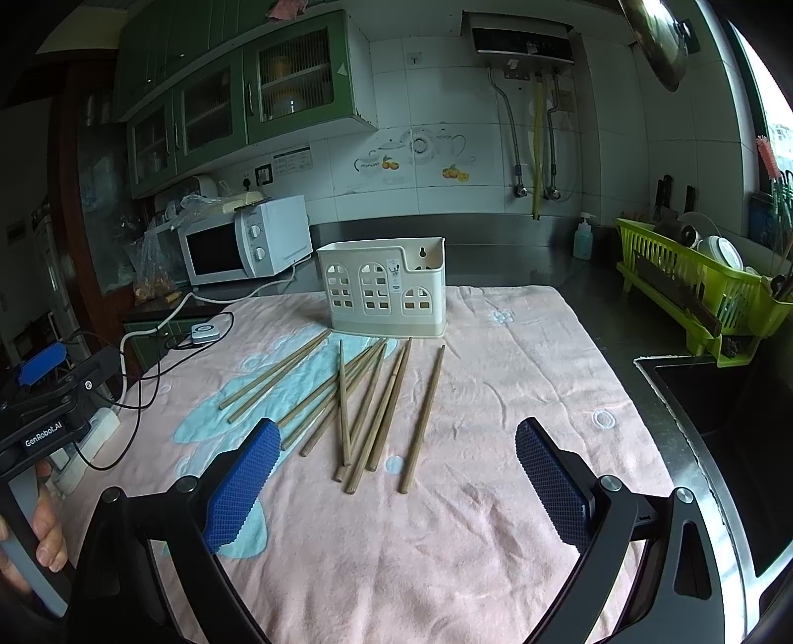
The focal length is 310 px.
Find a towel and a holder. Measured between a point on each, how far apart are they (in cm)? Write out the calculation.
Towel: at (494, 386), depth ≈ 34.7 cm
Holder: at (383, 294), depth ≈ 45.2 cm
Difference in the image plane ≈ 18.3 cm
Depth difference = 45.2 - 34.7 = 10.5 cm
Distance = √(difference in the image plane² + depth difference²) = √(18.3² + 10.5²) = 21.1 cm
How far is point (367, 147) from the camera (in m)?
1.001
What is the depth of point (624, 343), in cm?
42.2
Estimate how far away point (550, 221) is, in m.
1.004
